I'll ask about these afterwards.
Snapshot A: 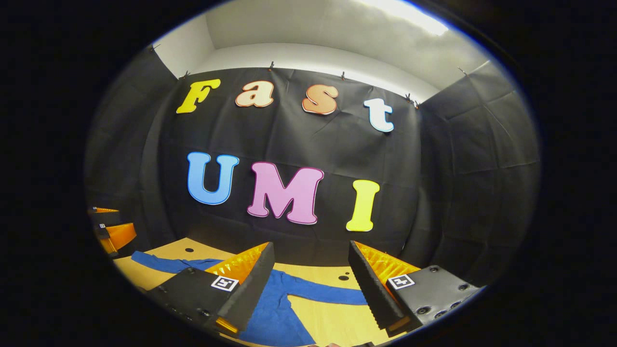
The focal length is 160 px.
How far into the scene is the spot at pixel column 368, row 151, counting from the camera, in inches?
31 inches
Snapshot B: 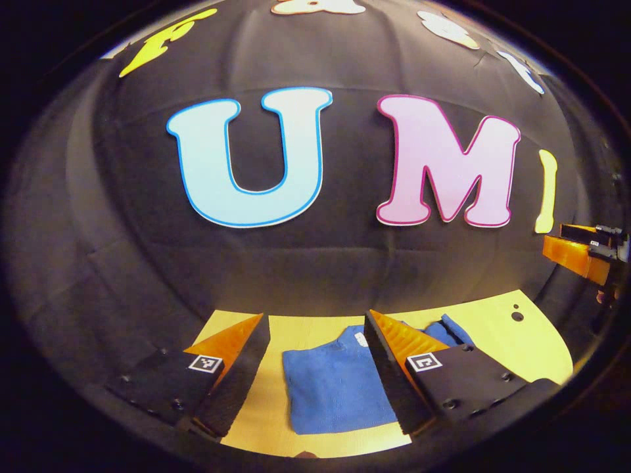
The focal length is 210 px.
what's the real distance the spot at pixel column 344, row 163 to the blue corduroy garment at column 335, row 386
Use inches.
21 inches
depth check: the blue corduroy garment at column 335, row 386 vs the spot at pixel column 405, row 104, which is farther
The blue corduroy garment at column 335, row 386
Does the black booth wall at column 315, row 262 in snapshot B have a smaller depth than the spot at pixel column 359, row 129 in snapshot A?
Yep
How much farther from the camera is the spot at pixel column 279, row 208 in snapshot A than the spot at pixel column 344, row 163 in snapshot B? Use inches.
14 inches
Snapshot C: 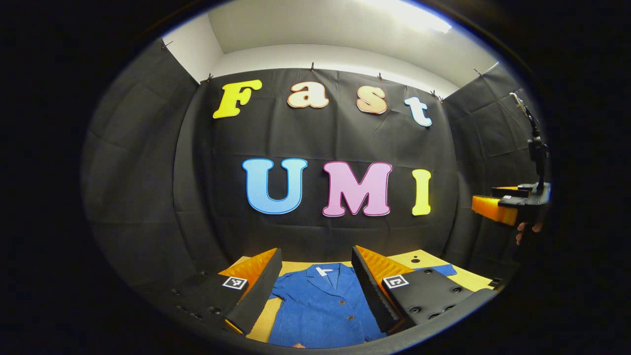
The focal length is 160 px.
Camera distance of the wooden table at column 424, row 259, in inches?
25 inches
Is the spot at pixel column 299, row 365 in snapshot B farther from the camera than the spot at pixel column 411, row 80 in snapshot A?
Nope
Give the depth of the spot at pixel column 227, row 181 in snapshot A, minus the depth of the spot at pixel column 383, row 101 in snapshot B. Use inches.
16 inches
